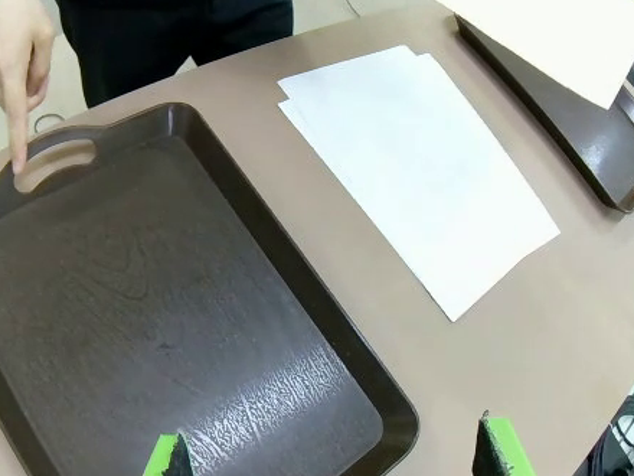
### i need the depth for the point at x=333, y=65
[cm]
Looks like 61.1 cm.

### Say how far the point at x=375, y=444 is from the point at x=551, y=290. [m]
The distance is about 0.290 m.

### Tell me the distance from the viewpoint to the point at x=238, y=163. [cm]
I'd estimate 50.8 cm.

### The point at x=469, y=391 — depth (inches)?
Roughly 18.7 in.

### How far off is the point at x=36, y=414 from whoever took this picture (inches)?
13.7 in.

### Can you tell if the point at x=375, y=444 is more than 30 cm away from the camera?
yep

